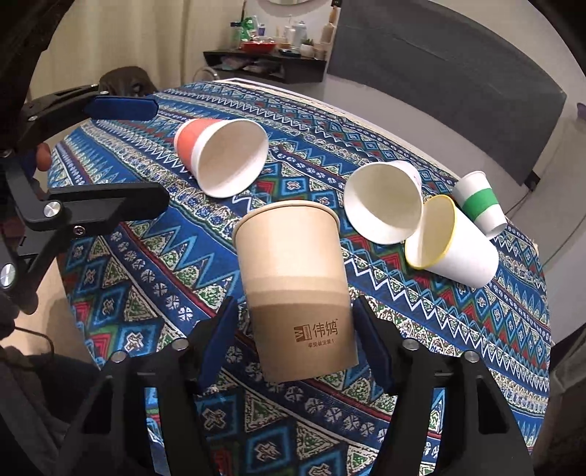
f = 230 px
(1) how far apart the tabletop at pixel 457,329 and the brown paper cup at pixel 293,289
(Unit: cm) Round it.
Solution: Approximately 18 centimeters.
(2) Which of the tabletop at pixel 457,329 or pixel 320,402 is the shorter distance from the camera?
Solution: Pixel 320,402.
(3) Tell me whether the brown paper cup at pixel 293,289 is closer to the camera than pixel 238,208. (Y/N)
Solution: Y.
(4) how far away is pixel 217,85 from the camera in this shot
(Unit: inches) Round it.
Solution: Approximately 18 inches.
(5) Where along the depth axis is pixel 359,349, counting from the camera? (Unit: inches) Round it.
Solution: Approximately 6 inches.
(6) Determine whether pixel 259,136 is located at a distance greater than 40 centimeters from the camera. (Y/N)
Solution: N.
